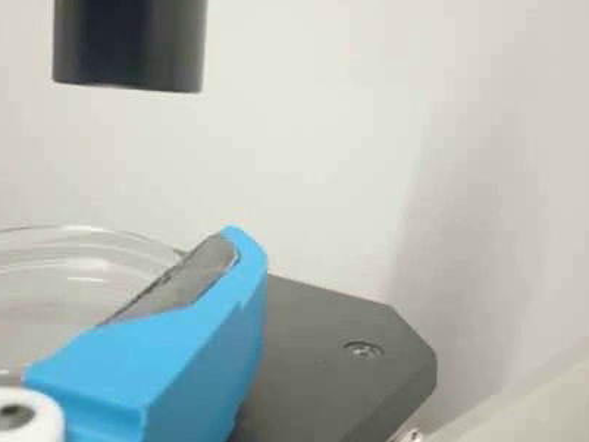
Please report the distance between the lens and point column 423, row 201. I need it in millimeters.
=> 407 mm
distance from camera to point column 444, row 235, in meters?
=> 0.406 m
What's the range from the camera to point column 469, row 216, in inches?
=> 15.7 in
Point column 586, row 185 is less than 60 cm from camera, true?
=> yep
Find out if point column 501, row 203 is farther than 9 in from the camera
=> yep
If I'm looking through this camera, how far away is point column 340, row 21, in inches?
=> 15.9 in
